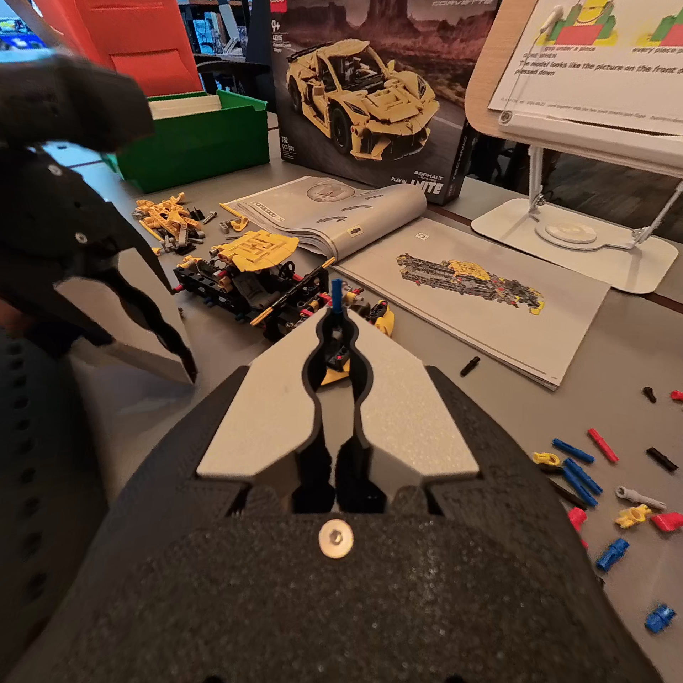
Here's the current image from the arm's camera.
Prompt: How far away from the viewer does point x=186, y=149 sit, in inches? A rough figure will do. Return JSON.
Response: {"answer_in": 20}

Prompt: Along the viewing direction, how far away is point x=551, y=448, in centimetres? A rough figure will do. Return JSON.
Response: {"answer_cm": 21}

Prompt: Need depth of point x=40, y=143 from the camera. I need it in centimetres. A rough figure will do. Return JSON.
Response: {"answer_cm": 12}

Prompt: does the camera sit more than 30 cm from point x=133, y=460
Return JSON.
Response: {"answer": false}

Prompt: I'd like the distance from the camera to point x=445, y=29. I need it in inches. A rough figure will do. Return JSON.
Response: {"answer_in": 14}

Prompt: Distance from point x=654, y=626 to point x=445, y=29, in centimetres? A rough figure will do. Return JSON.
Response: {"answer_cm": 57}

